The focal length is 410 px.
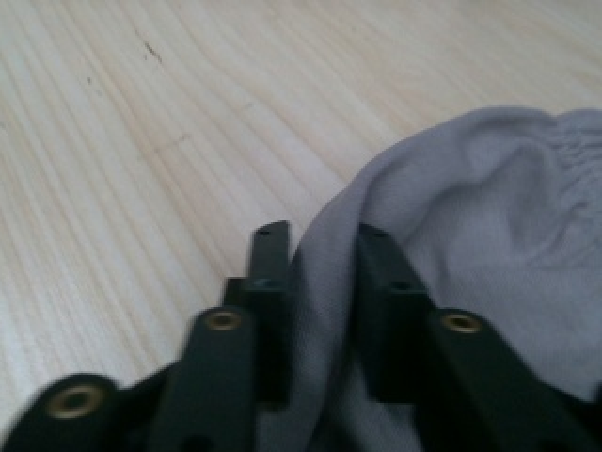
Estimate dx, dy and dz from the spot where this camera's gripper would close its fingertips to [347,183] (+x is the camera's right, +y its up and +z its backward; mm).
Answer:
(11, 19, -9)

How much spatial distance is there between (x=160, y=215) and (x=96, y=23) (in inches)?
3.74

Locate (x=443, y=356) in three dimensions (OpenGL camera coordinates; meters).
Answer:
(0.021, -0.019, -0.062)

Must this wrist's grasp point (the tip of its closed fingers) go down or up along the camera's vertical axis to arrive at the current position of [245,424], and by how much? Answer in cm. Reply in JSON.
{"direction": "down", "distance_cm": 1.7}

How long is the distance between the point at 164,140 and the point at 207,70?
37 mm

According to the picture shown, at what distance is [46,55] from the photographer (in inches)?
5.78

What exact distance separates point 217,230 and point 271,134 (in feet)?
0.136

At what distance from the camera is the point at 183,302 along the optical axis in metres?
0.110

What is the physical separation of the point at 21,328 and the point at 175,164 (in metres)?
0.063

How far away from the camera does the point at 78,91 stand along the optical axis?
0.461 feet

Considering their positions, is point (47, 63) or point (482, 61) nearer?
point (47, 63)

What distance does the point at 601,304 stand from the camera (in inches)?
4.06

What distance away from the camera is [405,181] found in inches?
4.67

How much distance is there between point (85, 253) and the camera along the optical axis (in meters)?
0.113

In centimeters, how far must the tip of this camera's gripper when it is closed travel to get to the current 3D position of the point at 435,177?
4.3

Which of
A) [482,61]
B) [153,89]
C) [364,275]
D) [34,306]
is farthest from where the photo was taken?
[482,61]

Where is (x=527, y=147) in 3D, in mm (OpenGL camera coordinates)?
(74, 26, -138)

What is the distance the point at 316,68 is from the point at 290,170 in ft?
0.166

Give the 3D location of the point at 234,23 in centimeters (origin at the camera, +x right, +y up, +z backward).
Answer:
(-2.8, 8.4, -16.7)

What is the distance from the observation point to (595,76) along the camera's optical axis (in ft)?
0.580

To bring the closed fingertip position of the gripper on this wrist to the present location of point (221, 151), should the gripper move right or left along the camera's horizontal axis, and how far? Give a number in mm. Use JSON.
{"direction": "left", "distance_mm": 29}

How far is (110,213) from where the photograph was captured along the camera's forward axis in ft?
0.392

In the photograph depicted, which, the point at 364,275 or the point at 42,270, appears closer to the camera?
the point at 364,275

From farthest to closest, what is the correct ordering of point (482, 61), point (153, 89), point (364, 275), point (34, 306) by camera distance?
point (482, 61) → point (153, 89) → point (34, 306) → point (364, 275)

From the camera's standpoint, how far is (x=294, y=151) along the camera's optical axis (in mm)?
139

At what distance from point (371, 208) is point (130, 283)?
0.069 m

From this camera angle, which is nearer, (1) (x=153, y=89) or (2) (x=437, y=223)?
(2) (x=437, y=223)
